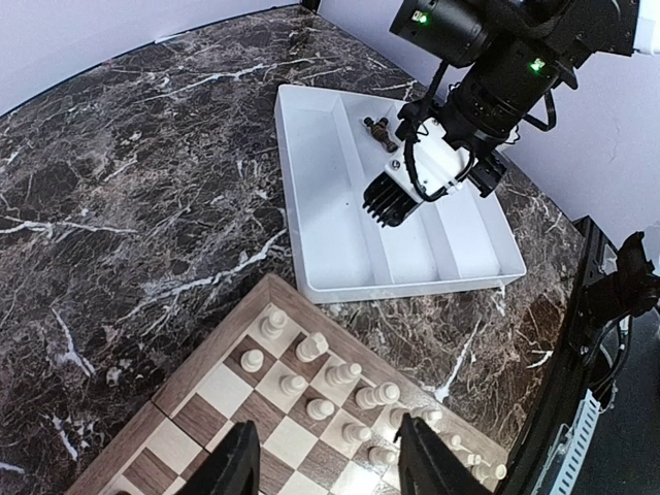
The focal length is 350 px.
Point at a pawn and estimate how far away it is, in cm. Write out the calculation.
Location: (273, 324)
Opposite edges: (267, 337), (280, 310)
Size in the image = √((280 - 267)² + (337 - 310)²) = 30 px
Physical size ≈ 2.3 cm
Distance = focal length × physical size / size in the image = 350 × 2.3 / 30 = 26.8 cm
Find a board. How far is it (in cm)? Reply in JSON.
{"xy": [209, 396], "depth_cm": 23.2}
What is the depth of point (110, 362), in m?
0.24
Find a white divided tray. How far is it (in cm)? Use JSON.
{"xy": [455, 246], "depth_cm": 39.3}
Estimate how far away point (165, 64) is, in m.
0.42
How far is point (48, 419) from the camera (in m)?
0.20
